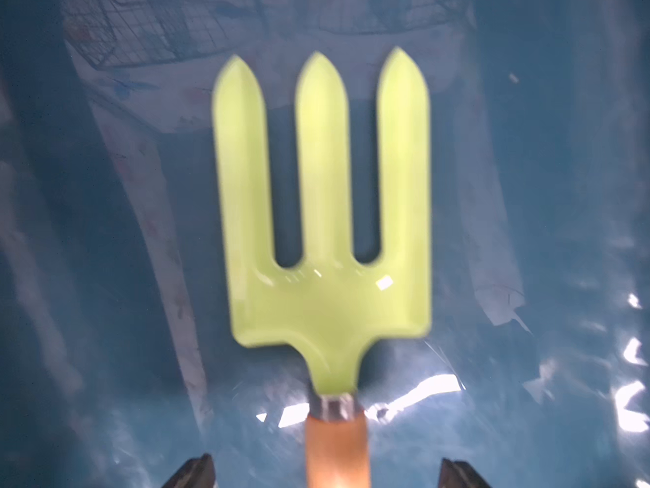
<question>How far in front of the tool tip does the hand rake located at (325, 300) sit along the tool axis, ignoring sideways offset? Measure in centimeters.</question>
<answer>Something like 4.0 centimeters.</answer>
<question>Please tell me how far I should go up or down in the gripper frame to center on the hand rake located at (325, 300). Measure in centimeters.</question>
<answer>Go 3.0 centimeters up.</answer>
